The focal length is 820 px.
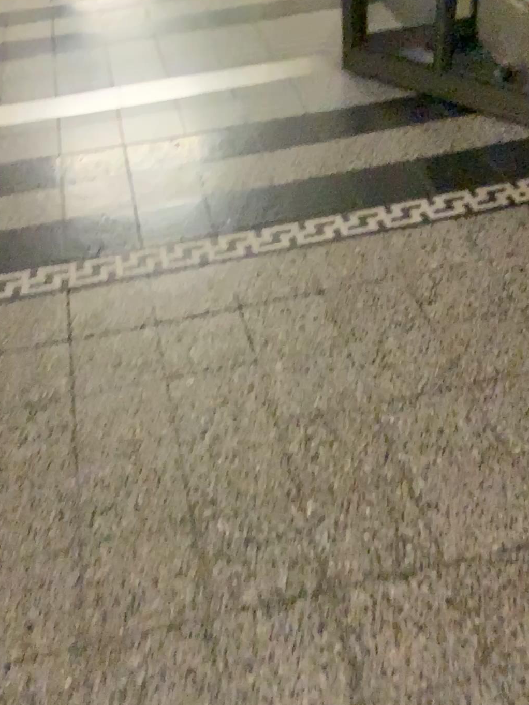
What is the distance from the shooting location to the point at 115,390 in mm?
1759

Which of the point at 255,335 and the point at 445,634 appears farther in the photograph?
the point at 255,335

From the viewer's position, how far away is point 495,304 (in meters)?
1.87

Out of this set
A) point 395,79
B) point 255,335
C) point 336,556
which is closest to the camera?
point 336,556

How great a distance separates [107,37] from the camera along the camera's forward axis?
3.40 m

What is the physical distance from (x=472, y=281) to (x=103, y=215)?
1029 millimetres

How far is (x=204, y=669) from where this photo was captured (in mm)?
1255

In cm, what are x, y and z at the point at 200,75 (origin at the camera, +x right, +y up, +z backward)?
(-23, 100, -301)

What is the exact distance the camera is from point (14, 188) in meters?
2.48

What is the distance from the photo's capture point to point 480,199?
222 cm

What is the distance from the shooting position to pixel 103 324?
1.93 meters

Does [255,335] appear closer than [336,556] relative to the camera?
No

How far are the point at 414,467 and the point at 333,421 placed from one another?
0.19m

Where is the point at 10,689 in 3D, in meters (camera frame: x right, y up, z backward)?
(-0.39, -0.52, -1.25)

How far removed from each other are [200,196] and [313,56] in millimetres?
1031

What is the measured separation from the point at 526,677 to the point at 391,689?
0.20m

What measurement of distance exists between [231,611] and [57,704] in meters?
0.30

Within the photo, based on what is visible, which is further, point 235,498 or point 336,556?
point 235,498

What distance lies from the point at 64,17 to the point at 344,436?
9.09 ft

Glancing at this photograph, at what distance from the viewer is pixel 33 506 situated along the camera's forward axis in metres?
1.53

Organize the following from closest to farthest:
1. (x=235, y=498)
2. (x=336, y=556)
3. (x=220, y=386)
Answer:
(x=336, y=556)
(x=235, y=498)
(x=220, y=386)

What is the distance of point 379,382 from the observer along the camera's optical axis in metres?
1.71

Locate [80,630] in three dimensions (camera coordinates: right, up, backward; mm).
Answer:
(-299, -452, -1324)
